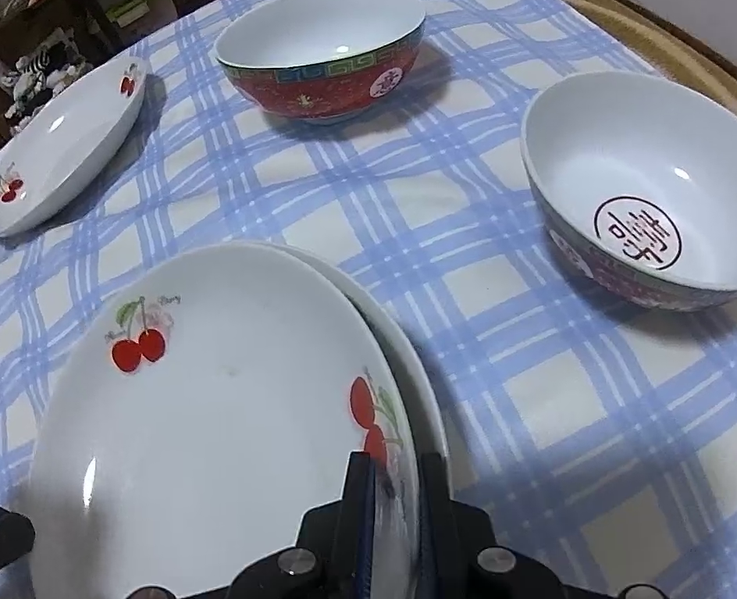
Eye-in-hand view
Report the depth value at the spot at pixel (596,391). Give it in cm.
15.5cm

Next, the distance between the spot at pixel (596,391) and the spot at pixel (487,132). Give it in cm.
13.9cm

What depth would a depth sensor at the camera report for the spot at pixel (76,479) (cm)?
17.6cm

Check which of the spot at pixel (535,454) and the spot at pixel (487,132) is farther from the camera.
the spot at pixel (487,132)

Are the camera and the spot at pixel (55,88) separated by more than 250cm? Answer yes or no.
no

The spot at pixel (644,112) is how far from the camera (cm)?
17.8cm

What's the depth to the spot at pixel (35,504) (cm)?
16.4cm

